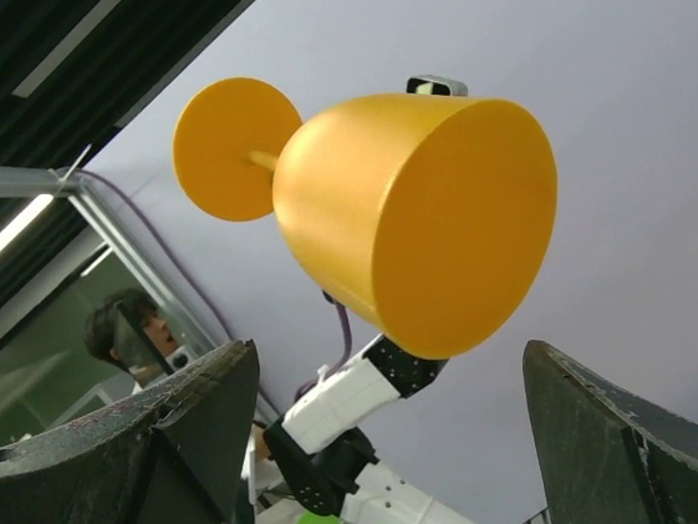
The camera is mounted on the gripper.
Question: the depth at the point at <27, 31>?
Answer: 2.16 m.

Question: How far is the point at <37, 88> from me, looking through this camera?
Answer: 2.42 m.

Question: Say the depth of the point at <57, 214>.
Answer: 3.56 m.

